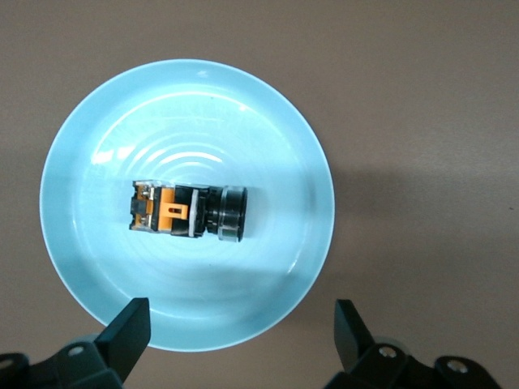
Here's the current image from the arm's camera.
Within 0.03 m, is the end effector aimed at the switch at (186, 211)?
No.

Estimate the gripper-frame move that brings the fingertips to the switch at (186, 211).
It's 3 cm left, 5 cm up and 2 cm forward in the gripper's frame.

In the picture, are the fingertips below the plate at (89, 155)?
Yes.

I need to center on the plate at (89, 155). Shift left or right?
For the plate at (89, 155), it's left.

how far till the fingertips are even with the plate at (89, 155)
About 5 cm.

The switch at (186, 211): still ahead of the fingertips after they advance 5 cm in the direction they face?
No.

